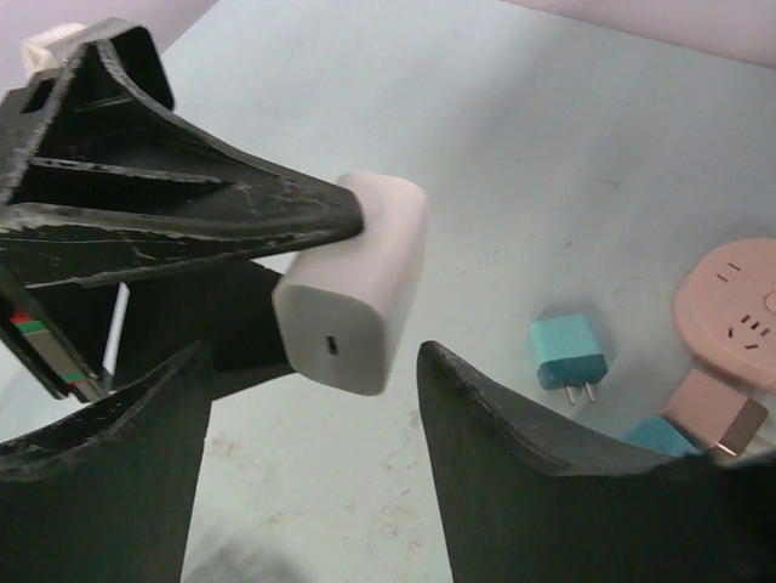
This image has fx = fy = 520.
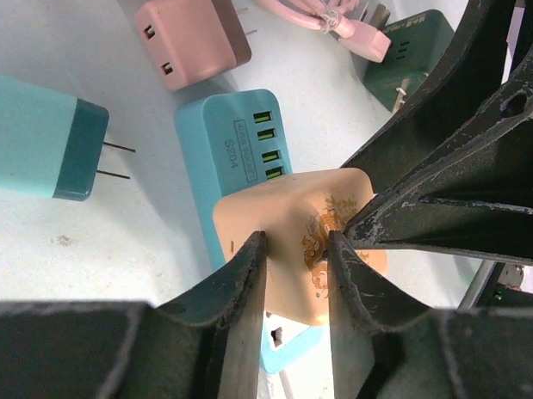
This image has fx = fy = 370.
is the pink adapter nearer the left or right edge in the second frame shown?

left

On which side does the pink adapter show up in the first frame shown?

right

